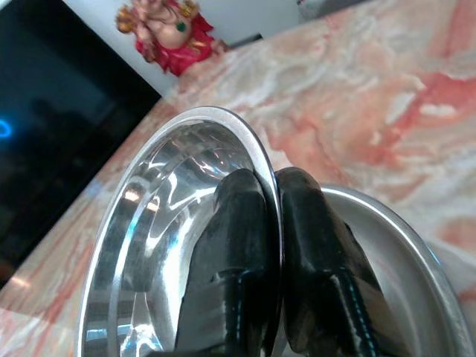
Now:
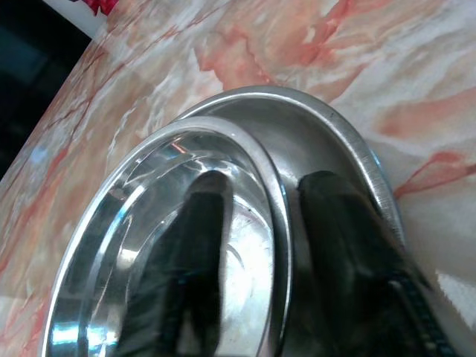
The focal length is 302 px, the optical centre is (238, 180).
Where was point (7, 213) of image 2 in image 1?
[72, 245]
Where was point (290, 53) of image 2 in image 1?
[357, 151]
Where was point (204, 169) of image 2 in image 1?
hidden
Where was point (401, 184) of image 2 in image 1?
[464, 289]
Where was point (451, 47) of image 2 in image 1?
out of view
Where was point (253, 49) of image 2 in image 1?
[323, 140]
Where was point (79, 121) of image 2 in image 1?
hidden
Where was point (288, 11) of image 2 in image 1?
[355, 112]
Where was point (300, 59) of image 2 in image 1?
[366, 157]
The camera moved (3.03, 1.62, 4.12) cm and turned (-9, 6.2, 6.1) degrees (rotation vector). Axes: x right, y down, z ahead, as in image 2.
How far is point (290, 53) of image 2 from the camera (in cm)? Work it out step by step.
Same point in image 1: (357, 151)
Lens distortion: small
With the camera's turn undone = (357, 151) rotated by (9, -6.2, -6.1) degrees = (317, 93)
Disparity in y = 93 − 53 = 40 px
Pixels from centre = 93 − 180 = -87 px
Depth = (focal length × move down − pixels from centre × move ahead) ÷ disparity = (302 × 1.62 − (-87) × 4.12) ÷ 40 = (489.24 − (-358.44)) ÷ 40 = 847.68 ÷ 40 = 21.2 cm
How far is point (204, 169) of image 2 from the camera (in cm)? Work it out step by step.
Same point in image 1: hidden, so can't triangulate
Depth ≈ 16.0 cm
